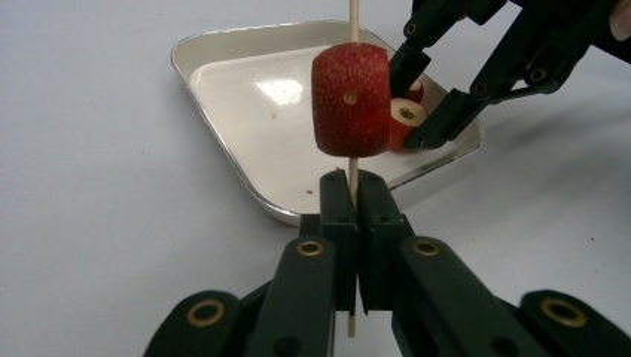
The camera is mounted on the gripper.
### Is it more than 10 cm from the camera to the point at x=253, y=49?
yes

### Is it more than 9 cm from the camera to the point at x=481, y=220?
yes

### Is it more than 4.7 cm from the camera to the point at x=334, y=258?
yes

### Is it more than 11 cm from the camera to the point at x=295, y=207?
yes

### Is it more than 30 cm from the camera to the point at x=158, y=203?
no

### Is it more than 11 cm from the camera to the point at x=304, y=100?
yes

